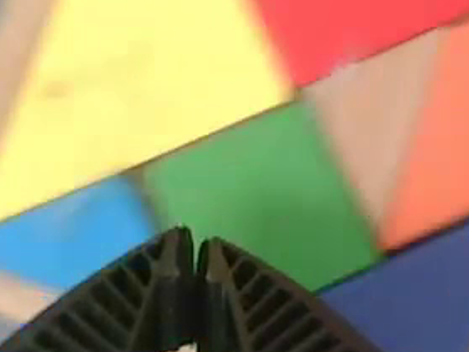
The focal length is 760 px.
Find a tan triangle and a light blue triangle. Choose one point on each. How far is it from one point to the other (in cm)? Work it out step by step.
Tan triangle: at (377, 125), depth ~ 15.9 cm
Light blue triangle: at (59, 234), depth ~ 15.2 cm
Offset in the image plane ~ 6.9 cm
Depth offset = 15.9 - 15.2 = 0.7 cm
Total distance = sqrt(offset in the image plane**2 + depth offset**2) = sqrt(6.9**2 + 0.7**2) = 6.9 cm
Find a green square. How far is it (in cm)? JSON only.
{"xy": [263, 194], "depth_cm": 15.4}
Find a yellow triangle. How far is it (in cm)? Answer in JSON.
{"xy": [126, 58], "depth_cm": 15.7}
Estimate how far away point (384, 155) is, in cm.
15.8
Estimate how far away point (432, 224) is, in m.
0.157
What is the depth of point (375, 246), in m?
0.156
